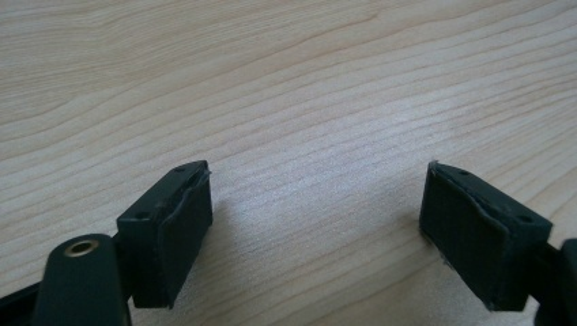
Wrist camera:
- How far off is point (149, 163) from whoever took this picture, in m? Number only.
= 0.120
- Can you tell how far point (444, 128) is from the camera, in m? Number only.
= 0.129
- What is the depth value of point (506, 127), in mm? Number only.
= 129
